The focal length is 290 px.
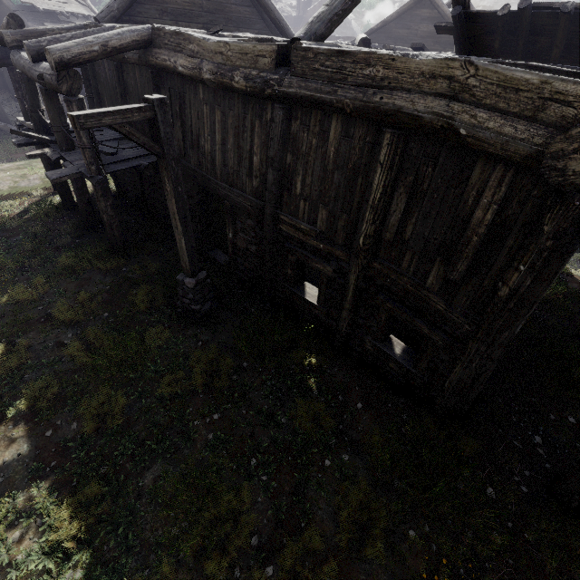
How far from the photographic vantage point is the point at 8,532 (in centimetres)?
416

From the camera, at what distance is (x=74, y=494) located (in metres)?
4.54

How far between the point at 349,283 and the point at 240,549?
4628mm

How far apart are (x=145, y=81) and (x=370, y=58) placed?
7117mm

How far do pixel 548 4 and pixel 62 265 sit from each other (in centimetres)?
1486

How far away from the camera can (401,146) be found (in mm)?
4254

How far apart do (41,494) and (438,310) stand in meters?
6.97

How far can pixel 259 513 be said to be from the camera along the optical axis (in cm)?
446

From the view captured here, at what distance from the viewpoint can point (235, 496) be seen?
14.7ft

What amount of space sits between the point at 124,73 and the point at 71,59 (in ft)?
9.61

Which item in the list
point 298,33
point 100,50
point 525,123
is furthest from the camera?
point 100,50

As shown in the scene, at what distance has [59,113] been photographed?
8.42m

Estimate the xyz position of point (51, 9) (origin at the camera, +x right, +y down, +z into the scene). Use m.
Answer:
(-14.59, -17.14, 17.72)

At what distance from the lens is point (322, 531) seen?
4.32 metres

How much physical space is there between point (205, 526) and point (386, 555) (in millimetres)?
2644

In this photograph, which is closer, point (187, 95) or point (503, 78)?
point (503, 78)

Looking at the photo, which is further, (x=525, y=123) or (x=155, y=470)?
(x=155, y=470)

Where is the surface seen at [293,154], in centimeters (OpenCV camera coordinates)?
(6, -266, 569)

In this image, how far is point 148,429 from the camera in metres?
5.36

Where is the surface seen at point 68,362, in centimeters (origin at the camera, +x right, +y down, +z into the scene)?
(-486, 158, 636)

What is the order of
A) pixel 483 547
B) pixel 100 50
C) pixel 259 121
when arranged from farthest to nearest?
pixel 100 50 → pixel 259 121 → pixel 483 547

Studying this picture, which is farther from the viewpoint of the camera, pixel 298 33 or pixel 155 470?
pixel 298 33

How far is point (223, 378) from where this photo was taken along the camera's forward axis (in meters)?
6.24
